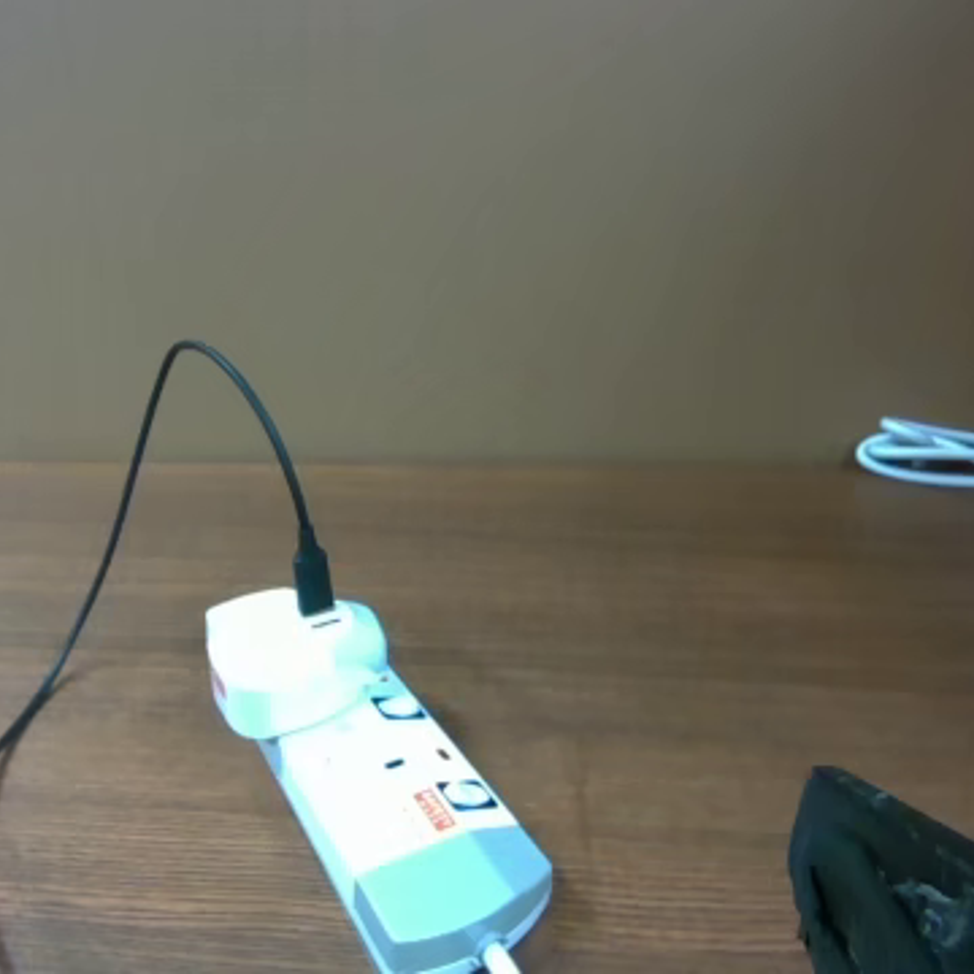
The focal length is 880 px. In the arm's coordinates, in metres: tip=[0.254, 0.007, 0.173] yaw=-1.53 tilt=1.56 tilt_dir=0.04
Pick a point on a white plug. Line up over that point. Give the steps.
White plug: pixel (298, 661)
Going straight down, the gripper lands: below the image
Gap right in the image: about -0.030 m
Gap up in the image: about 0.207 m
Image right, in the arm's axes = (cos(yaw), sin(yaw)) = (cos(-1.53), sin(-1.53)) = (0.041, -0.999)
Image up, in the arm's axes = (-sin(yaw), cos(yaw)) = (0.999, 0.041)
Move = gap right * image right + gap up * image up = -0.030 * (0.041, -0.999) + 0.207 * (0.999, 0.041) = (0.206, 0.038) m
Goal = tip + move = (0.254, 0.007) + (0.206, 0.038) = (0.460, 0.045) m
Length of the move = sqrt(0.206^2 + 0.038^2) = 0.209 m
Lined up before moving (within 0.02 m)? 0.209 >= 0.02, so no
